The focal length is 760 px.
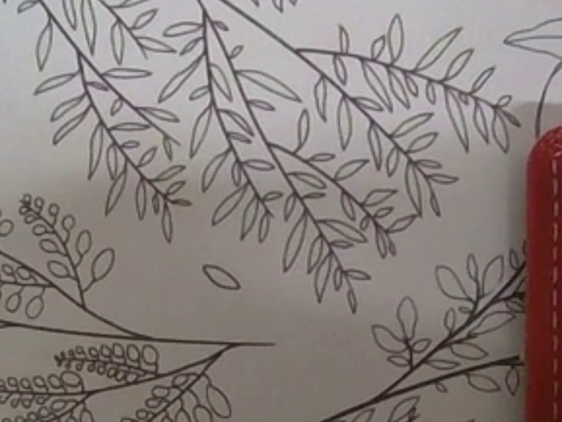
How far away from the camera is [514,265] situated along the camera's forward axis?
0.10 meters

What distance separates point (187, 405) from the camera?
10.6 cm

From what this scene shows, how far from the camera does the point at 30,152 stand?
113mm

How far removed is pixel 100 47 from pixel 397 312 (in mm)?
58

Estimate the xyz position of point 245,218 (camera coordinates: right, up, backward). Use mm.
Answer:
(-5, -1, -109)

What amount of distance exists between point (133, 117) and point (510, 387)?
66mm

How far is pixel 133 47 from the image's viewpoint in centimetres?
11.4

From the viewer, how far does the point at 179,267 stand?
0.358 ft

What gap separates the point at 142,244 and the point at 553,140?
0.06 meters

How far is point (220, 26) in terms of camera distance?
11.3cm

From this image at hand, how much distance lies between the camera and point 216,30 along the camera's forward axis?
113 millimetres

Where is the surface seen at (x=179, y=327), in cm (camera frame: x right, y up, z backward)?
(-1.4, -1.7, -10.8)

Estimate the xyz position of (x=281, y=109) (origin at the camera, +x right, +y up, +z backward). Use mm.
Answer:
(0, 14, -111)

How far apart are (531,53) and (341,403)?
5.7cm

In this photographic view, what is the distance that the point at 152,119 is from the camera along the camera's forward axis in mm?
112

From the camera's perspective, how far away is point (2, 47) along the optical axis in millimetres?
116

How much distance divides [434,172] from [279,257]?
25 millimetres

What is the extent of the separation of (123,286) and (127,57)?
3.4cm
